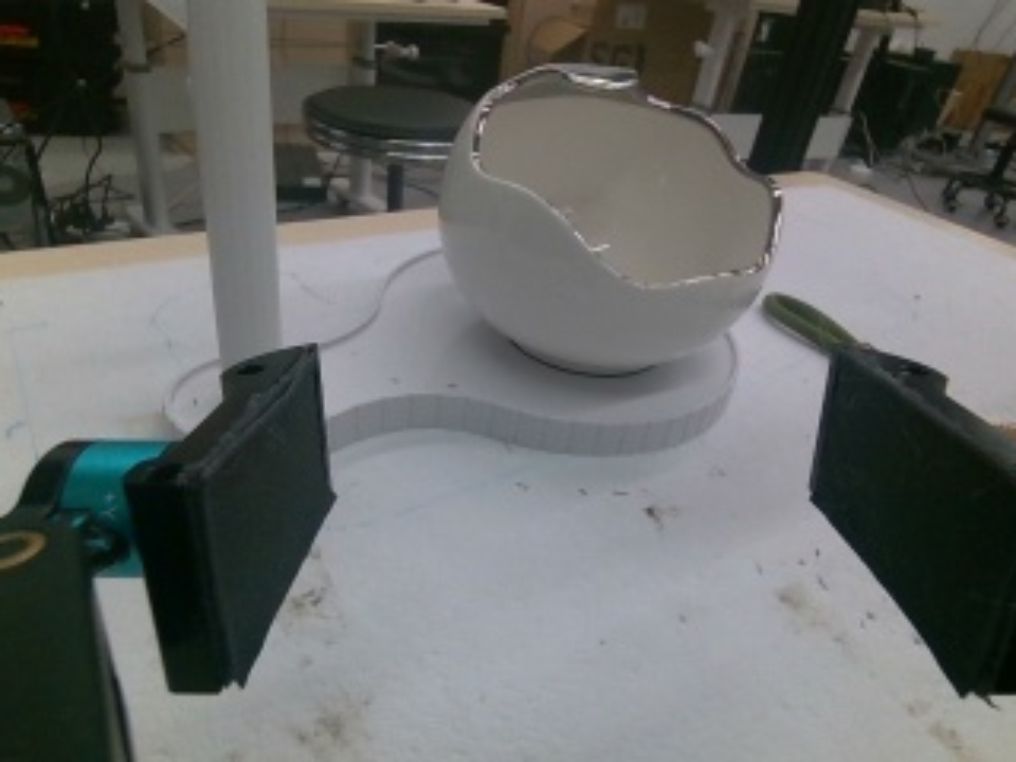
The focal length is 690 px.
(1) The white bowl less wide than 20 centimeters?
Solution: Yes.
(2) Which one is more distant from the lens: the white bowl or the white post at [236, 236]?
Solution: The white bowl.
